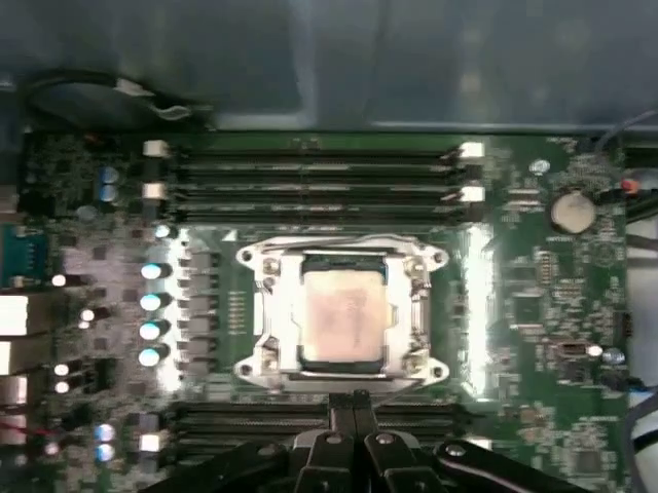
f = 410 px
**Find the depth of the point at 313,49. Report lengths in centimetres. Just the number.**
13.4

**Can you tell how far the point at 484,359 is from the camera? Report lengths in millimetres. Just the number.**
200

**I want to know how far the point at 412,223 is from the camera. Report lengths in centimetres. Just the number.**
20.1

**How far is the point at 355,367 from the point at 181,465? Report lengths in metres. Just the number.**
0.095

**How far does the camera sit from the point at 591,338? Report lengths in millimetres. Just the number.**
201

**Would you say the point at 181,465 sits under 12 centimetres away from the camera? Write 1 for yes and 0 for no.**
0

